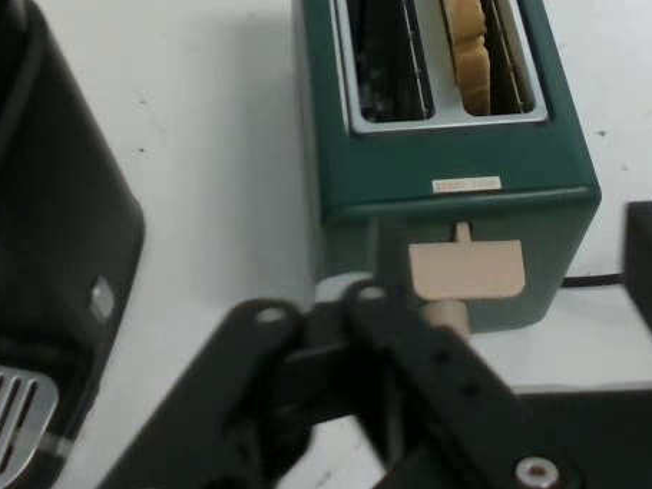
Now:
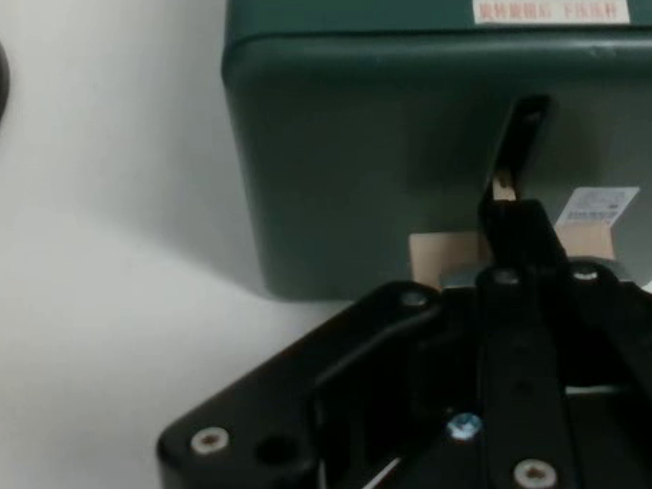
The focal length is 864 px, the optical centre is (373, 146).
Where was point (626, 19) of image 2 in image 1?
[500, 186]
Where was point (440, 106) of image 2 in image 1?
[420, 229]
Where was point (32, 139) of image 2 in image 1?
[162, 258]
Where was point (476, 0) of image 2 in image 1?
[433, 181]
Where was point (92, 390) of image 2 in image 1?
hidden
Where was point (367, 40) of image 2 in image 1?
[386, 203]
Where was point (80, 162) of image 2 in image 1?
[194, 270]
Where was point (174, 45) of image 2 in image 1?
[243, 192]
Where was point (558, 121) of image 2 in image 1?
[475, 232]
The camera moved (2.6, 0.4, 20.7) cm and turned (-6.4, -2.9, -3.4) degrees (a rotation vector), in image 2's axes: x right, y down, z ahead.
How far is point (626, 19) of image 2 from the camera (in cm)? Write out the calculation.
In image 1: (500, 186)
Lens distortion: small
Corrected for the turn = (500, 186) rotated by (6.4, 2.9, 3.4) degrees = (545, 98)
Shift in x = 545 - 626 = -81 px
Pixels from centre = 545 - 373 = 172 px
Depth = (focal length * move right - pixels from centre * move ahead) / shift = (864 * 2.6 - 172 * 20.7) / (-81) = (2246.4 - 3560.4) / (-81) = -1314 / (-81) = 16.2 cm
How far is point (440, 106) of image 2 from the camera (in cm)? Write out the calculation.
In image 1: (420, 229)
Lens distortion: small
Corrected for the turn = (420, 229) rotated by (6.4, 2.9, 3.4) degrees = (462, 136)
Shift in y = 136 - 106 = 30 px
Pixels from centre = 136 - 146 = -10 px
Depth = (focal length * move down - pixels from centre * move ahead) / shift = (864 * 0.4 - (-10) * 20.7) / 30 = (345.6 - (-207)) / 30 = 552.6 / 30 = 18.4 cm
